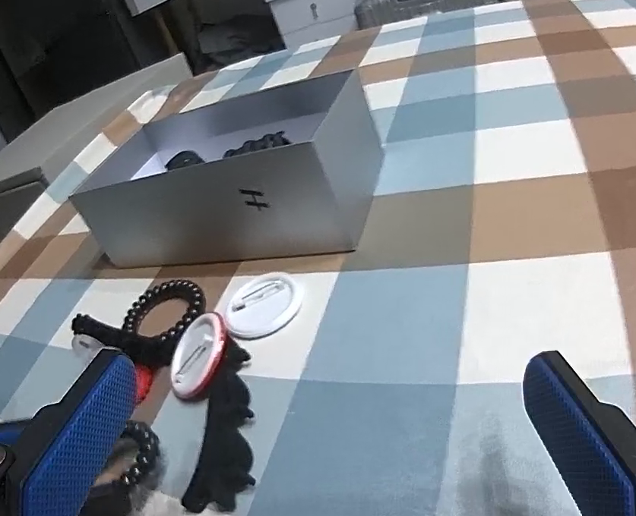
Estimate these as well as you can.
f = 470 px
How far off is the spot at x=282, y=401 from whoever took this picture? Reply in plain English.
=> Looks like 18.2 centimetres.
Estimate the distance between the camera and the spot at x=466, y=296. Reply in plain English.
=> About 18.9 centimetres from the camera.
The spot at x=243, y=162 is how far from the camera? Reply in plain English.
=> Somewhere near 21.8 centimetres.
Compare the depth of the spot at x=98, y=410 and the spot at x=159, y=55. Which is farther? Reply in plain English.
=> The more distant is the spot at x=159, y=55.
